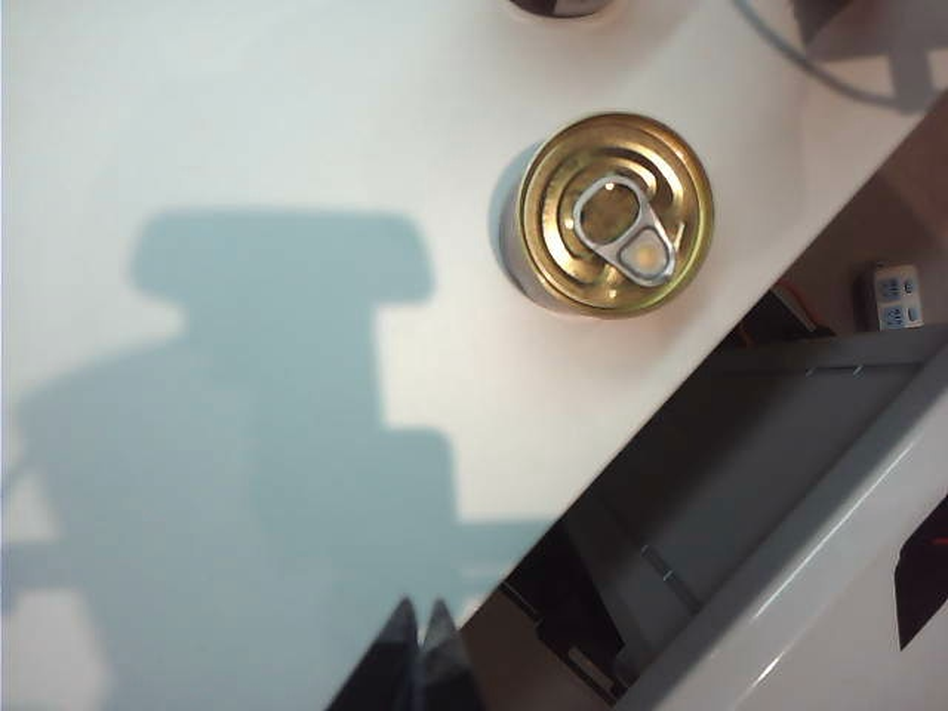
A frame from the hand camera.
Q: distance camera the can located at [608, 225]
Use millimetres. Leave out the unit.
A: 182
Q: To get the tool pointing straight at the can located at [608, 225], which way do I go and by how much in millimetres?
A: 41 to the right; 22 up
